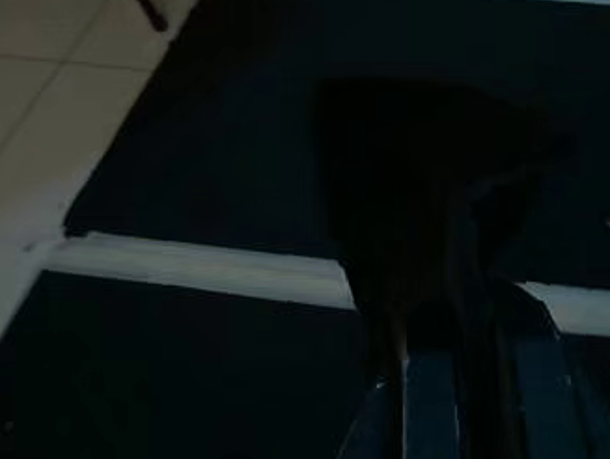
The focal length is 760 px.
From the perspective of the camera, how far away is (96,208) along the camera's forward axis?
1143 millimetres

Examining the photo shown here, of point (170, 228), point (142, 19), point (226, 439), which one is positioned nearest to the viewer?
point (226, 439)

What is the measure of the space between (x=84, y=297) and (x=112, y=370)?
4.87 inches

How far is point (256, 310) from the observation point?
0.970 m

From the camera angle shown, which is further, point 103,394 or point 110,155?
point 110,155

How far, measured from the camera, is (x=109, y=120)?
4.126 ft

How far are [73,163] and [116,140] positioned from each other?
0.232 feet

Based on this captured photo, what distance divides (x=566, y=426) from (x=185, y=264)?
98.7 centimetres

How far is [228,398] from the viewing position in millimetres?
909

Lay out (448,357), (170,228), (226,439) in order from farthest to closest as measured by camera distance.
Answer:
(170,228), (226,439), (448,357)

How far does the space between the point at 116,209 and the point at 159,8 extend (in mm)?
464

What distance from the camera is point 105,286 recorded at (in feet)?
3.441

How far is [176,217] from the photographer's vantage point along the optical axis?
1.097 m

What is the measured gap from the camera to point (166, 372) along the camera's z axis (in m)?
0.950

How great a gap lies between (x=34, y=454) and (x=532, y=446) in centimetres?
94.9

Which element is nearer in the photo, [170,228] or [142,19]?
[170,228]

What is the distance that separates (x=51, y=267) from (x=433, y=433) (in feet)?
3.537

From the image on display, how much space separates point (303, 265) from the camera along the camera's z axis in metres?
0.995

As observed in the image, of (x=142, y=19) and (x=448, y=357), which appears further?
(x=142, y=19)

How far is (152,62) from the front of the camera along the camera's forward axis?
1325 mm

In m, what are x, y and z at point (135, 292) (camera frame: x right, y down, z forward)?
(-0.216, 0.081, 1.033)

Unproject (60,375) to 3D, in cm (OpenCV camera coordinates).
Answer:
(-29.3, 17.7, 98.5)

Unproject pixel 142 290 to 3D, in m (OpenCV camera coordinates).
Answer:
(-0.207, 0.078, 1.032)
